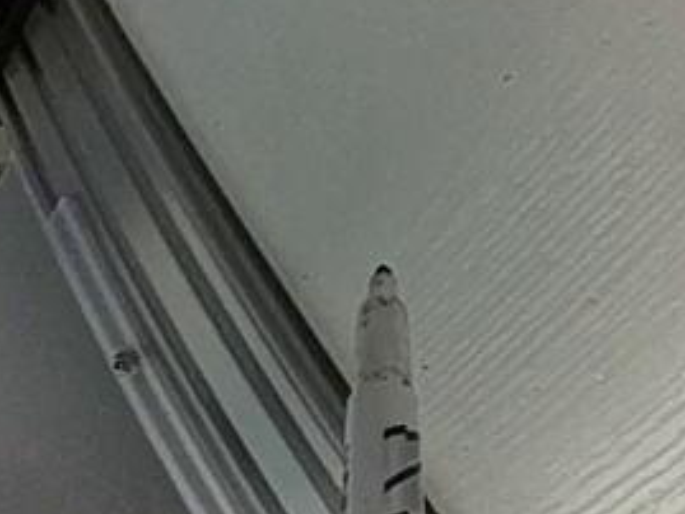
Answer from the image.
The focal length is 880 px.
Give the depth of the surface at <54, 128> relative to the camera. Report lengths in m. Around 0.401 m
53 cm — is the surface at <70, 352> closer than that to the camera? Yes
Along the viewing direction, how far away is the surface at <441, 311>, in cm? Around 27.6 cm
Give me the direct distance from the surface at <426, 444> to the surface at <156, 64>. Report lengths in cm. Around 19.5 cm
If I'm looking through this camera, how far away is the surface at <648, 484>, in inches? Around 9.2 in
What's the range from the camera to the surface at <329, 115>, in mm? Around 300 mm
